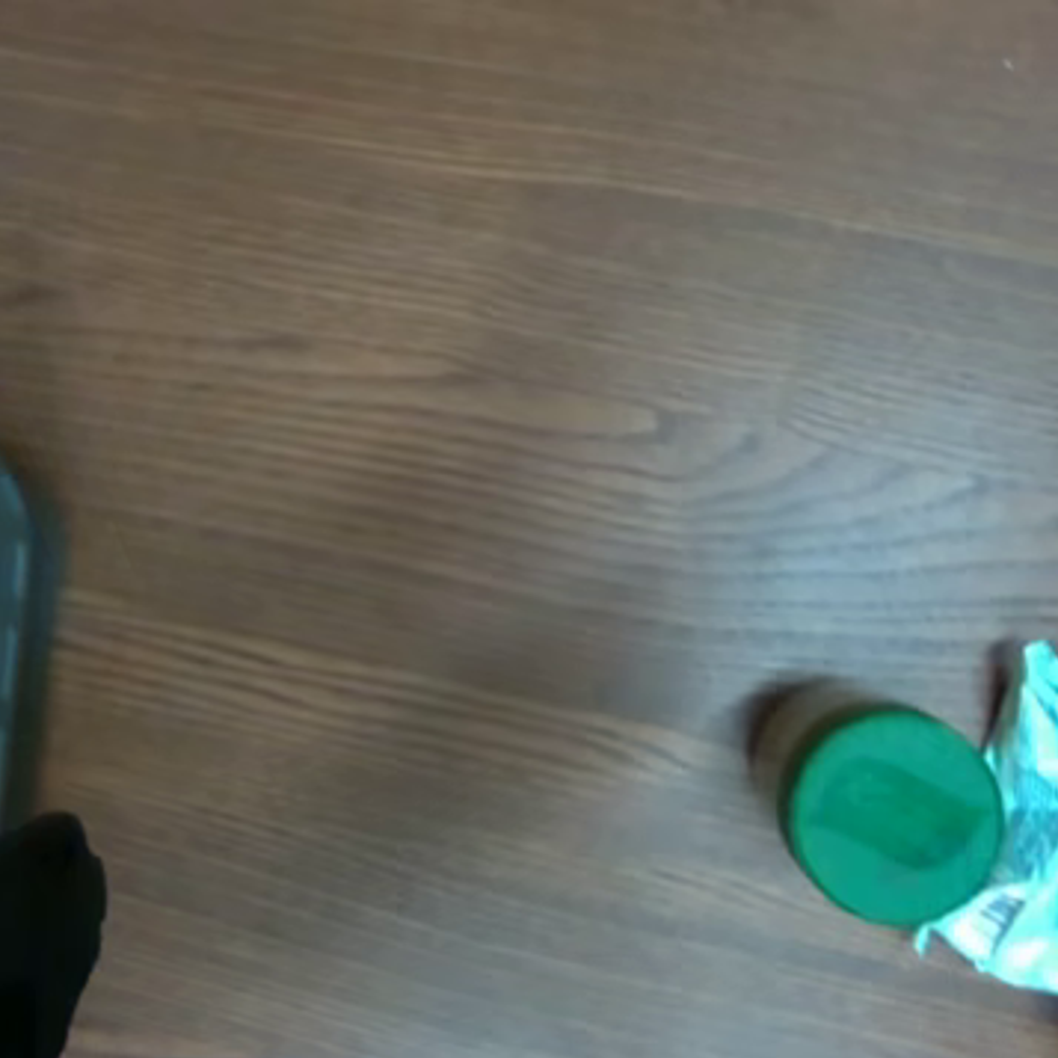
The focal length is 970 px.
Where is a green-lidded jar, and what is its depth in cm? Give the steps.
Position in the image: (872, 774)
Edges: (796, 853), (963, 741)
Apparent size = sqrt((963 - 796)^2 + (853 - 741)^2) = 201 px
True size ≈ 6.2 cm
Depth = focal length * true size / apparent size = 970 * 6.2 / 201 = 29.9 cm
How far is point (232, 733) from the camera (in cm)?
38.6
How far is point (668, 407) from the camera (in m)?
0.388
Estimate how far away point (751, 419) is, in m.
0.386
